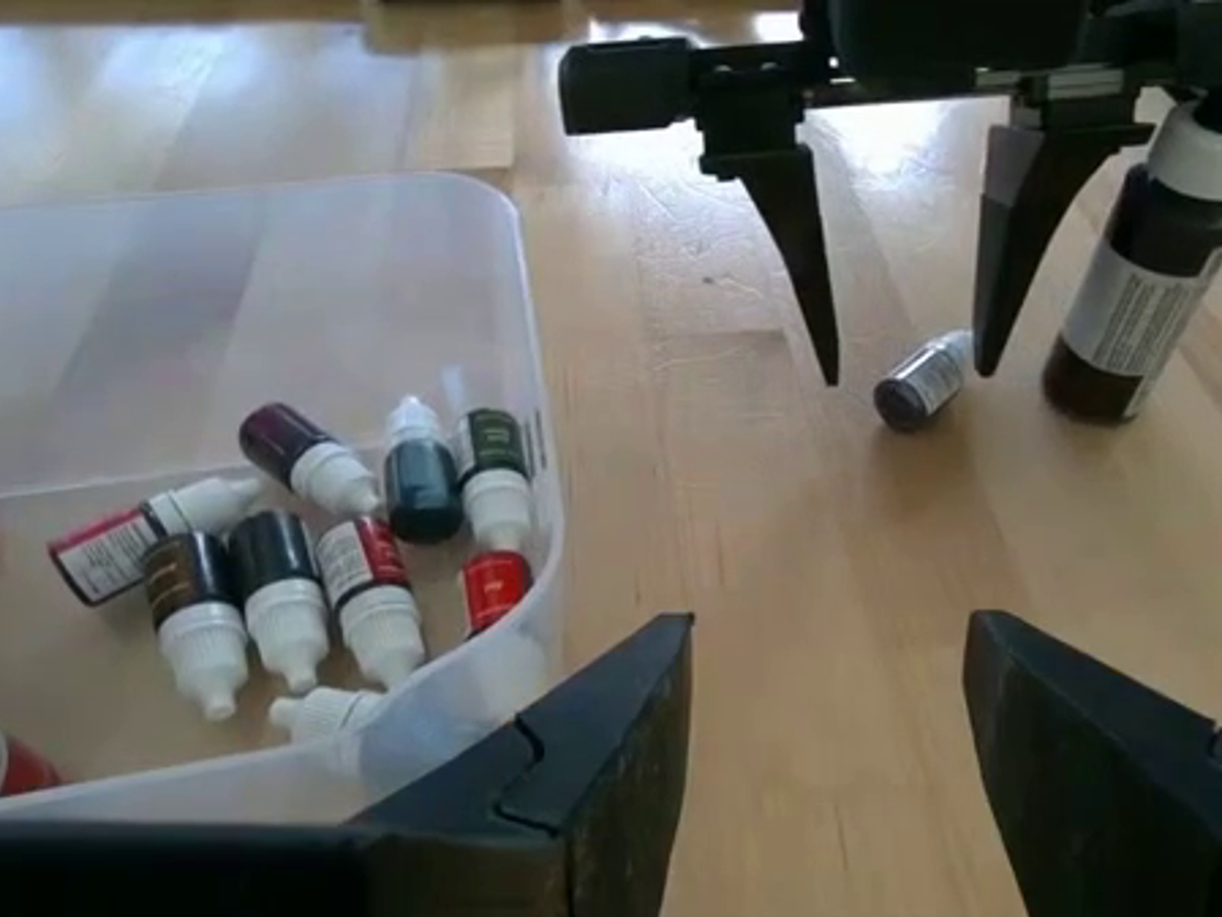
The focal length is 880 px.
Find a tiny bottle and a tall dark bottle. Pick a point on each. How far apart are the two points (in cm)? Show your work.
Tiny bottle: at (99, 553), depth: about 21.5 cm
Tall dark bottle: at (1182, 213), depth: about 23.0 cm
Gap across the image: about 28.8 cm
Depth gap = 23.0 - 21.5 = 1.5 cm
Distance = sqrt(gap across the image^2 + depth gap^2) = sqrt(28.8^2 + 1.5^2) = 28.8 cm
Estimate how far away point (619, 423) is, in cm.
27.9
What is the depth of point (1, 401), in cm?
25.2
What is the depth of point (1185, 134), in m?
0.222
